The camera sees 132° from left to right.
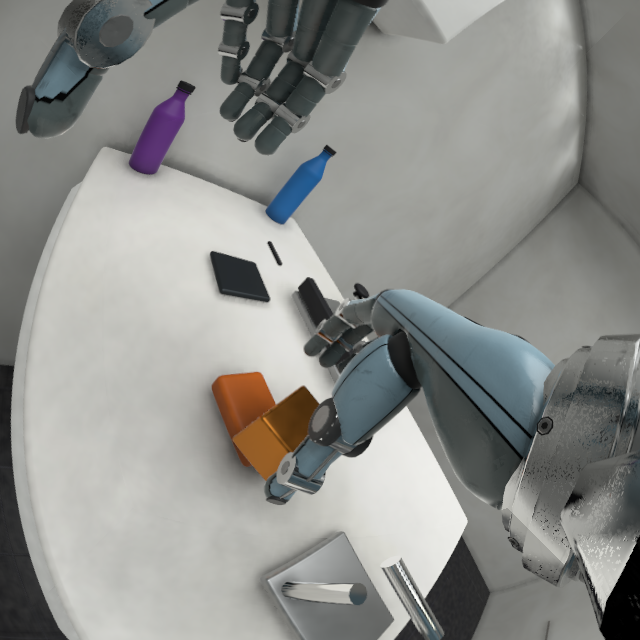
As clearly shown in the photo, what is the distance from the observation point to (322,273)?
24.18 inches

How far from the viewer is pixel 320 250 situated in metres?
0.94

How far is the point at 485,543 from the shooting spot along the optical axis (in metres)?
1.50

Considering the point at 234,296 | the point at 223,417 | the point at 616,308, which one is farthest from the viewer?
the point at 616,308

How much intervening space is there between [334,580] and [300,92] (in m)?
0.36

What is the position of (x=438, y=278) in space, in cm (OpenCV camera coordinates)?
(71.3, -25.0, 155.7)

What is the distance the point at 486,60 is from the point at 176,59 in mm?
848

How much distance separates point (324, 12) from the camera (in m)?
0.07

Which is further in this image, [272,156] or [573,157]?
[573,157]

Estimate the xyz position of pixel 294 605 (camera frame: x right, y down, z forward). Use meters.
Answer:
(-0.020, 0.220, 0.132)

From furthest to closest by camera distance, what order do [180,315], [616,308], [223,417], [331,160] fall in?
1. [616,308]
2. [331,160]
3. [180,315]
4. [223,417]

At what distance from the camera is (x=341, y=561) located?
7.30 inches

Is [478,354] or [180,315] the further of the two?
[180,315]

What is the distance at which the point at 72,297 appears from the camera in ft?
0.61

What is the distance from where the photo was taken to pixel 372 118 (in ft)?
1.92

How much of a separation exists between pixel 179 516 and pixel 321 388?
0.784 feet

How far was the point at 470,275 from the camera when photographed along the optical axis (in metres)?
1.76

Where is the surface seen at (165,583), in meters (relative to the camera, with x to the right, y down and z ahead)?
(-0.103, 0.176, 0.104)

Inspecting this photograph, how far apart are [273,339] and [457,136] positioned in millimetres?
906

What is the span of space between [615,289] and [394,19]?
2.17m

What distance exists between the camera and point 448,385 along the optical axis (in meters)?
0.07

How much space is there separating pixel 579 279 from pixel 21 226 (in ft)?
9.07

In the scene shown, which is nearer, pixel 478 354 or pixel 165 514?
pixel 478 354
